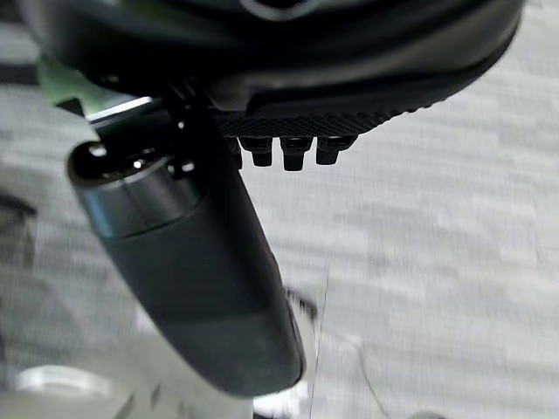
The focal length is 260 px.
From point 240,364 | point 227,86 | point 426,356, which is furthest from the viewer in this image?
point 426,356

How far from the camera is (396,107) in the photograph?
0.061 metres

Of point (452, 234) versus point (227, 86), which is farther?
point (452, 234)

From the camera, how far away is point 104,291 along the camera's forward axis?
2.130 ft

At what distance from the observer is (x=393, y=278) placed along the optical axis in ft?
2.062

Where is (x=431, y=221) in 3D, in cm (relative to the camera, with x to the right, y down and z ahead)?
(38.1, 0.7, 65.7)

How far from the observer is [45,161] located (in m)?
0.756

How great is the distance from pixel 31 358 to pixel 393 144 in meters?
1.047

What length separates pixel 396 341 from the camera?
59.8cm

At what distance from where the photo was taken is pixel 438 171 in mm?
690

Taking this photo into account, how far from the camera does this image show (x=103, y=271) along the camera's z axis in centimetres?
66.3

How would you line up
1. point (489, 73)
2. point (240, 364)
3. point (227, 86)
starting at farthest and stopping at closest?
point (489, 73) → point (240, 364) → point (227, 86)

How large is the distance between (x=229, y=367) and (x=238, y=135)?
2.82 inches

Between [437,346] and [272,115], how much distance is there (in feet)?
2.334

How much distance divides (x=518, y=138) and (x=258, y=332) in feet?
3.074

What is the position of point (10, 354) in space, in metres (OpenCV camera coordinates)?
(-0.636, 0.324, 0.612)

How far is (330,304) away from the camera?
621 millimetres

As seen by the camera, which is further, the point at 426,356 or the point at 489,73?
the point at 489,73

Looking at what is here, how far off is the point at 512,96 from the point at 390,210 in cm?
50.5

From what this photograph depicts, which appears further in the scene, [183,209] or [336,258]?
[336,258]

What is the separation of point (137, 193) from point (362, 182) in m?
0.694

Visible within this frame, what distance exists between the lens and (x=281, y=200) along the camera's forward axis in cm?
68.8

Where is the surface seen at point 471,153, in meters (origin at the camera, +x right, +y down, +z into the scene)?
(0.512, -0.174, 0.698)
